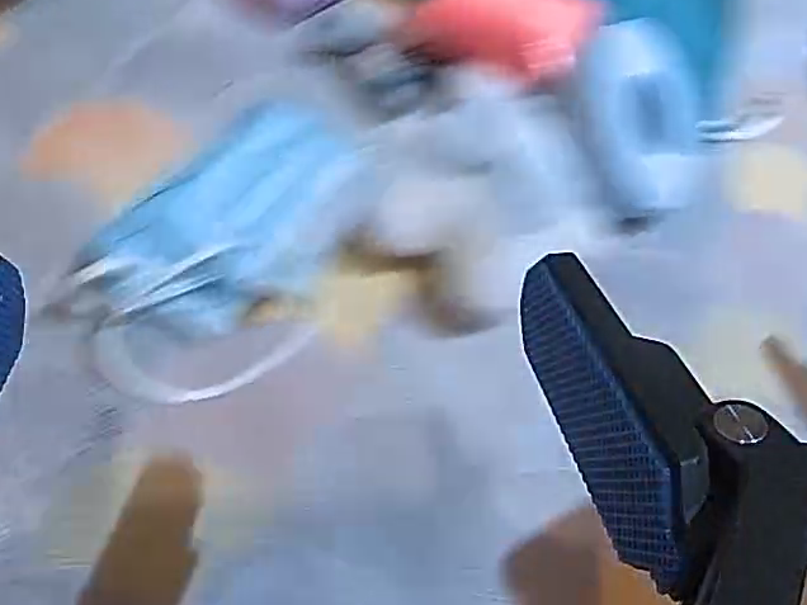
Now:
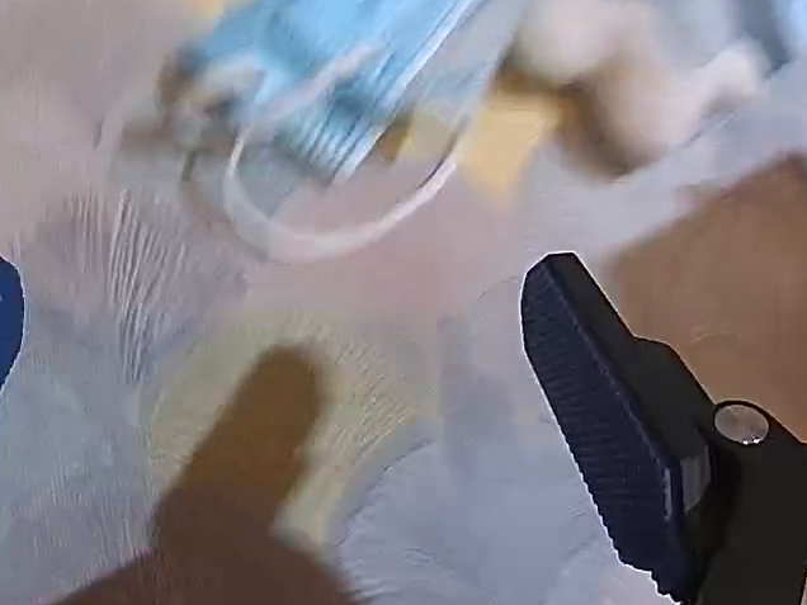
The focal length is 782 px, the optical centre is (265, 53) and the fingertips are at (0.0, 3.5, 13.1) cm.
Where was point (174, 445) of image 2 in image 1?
[82, 554]
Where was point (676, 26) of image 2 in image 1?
[511, 200]
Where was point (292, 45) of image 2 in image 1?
[170, 237]
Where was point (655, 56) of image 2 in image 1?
[487, 229]
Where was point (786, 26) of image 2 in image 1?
[629, 186]
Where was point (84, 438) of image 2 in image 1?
[10, 543]
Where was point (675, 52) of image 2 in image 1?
[509, 223]
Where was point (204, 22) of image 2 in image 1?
[110, 217]
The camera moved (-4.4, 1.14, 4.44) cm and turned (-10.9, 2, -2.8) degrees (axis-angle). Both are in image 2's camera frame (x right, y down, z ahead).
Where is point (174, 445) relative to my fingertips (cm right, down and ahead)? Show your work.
Same point in image 1: (82, 554)
Lens distortion: too large to triangulate
Estimated depth ~ 14.3 cm
Right of the camera ~ -1.8 cm
Down from the camera ~ 7.9 cm
Offset = (right, down, depth) - fingertips = (-1.8, 7.9, 14.3) - (0.0, 3.5, 13.1) = (-1.8, 4.4, 1.2) cm
If I closed now, would that point be between the fingertips? no
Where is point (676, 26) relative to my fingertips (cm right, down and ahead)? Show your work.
Same point in image 1: (511, 200)
Lens distortion: too large to triangulate
Estimated depth ~ 18.4 cm
Right of the camera ~ 10.7 cm
Down from the camera ~ -0.7 cm
Offset = (right, down, depth) - fingertips = (10.7, -0.7, 18.4) - (0.0, 3.5, 13.1) = (10.7, -4.2, 5.3) cm
If I closed now, would that point be between the fingertips? no
